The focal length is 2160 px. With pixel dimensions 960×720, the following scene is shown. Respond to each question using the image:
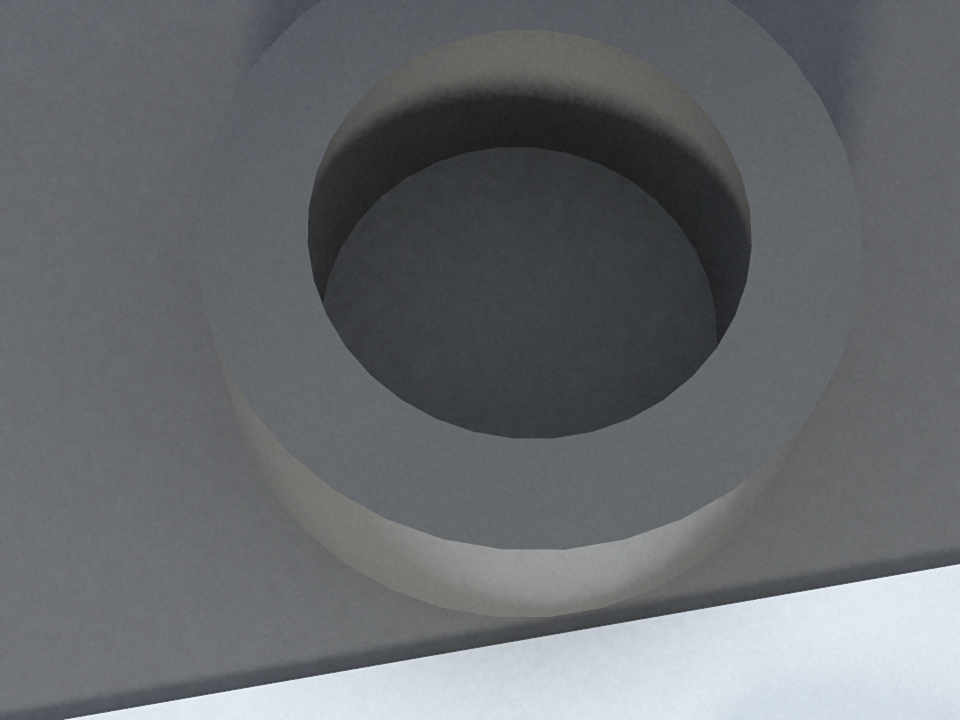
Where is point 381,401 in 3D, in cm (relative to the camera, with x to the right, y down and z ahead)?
(-1.6, 0.7, 35.8)

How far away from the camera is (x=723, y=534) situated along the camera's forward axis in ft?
1.285

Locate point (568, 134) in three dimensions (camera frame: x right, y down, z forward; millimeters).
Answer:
(17, -44, 419)

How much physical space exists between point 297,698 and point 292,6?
5.55 inches

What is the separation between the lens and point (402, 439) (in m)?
0.356

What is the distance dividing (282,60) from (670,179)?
80 millimetres

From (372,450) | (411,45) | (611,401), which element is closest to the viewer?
(372,450)

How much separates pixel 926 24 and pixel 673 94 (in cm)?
8.2

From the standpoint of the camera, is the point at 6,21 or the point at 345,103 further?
the point at 6,21

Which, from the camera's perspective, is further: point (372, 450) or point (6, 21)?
point (6, 21)

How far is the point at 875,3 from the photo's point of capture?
1.444ft

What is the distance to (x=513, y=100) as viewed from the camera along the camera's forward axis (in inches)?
16.07

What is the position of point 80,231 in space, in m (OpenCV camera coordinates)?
(-0.077, -0.025, 0.419)

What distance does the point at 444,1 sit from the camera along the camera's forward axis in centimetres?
38.4

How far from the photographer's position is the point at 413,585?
1.271 feet

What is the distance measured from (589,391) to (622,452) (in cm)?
5.5

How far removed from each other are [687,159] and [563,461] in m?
0.073

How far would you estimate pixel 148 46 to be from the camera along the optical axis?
1.421ft

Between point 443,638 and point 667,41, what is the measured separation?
0.115 metres

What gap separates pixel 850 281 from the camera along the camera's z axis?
1.205 ft

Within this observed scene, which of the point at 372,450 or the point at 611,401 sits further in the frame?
the point at 611,401

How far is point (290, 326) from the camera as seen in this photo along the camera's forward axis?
36.2 cm

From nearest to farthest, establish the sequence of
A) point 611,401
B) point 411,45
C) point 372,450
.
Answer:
1. point 372,450
2. point 411,45
3. point 611,401
